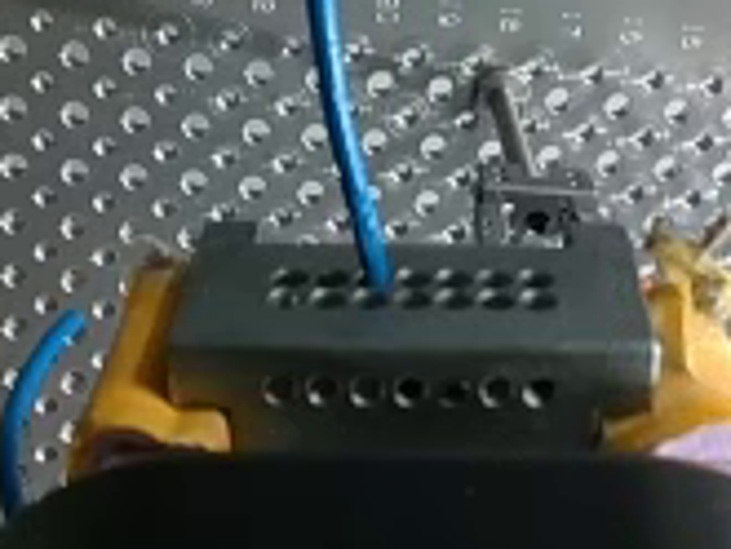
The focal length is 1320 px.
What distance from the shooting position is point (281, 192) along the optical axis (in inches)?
17.86

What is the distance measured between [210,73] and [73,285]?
9.4 centimetres

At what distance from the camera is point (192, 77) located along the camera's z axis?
438 millimetres

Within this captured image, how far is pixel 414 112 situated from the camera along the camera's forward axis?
1.461ft

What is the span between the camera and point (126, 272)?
0.466 m

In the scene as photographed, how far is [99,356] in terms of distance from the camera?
0.480 metres

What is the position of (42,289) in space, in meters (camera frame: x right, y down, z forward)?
(-0.113, 0.005, 0.469)

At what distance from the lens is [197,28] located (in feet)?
1.415

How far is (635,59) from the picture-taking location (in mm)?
433

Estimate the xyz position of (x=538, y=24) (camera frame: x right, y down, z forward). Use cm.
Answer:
(5.6, -8.2, 42.9)

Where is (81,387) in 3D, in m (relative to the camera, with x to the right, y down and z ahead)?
(-0.103, 0.041, 0.485)

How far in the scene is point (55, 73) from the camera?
0.438m

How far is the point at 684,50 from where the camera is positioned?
432mm

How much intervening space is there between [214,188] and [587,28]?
13.6 centimetres
